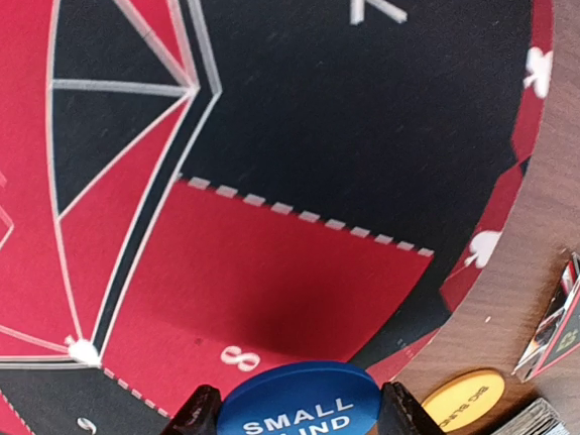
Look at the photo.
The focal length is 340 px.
Estimate the distance from the camera to point [49, 97].
7.4 centimeters

Of point [351, 308] and point [67, 52], which sits deeper in the scene?
point [351, 308]

Estimate how far from the lens point [83, 105] is.
7.6 centimeters

Depth estimate for point [251, 197], please.
8.9 centimeters

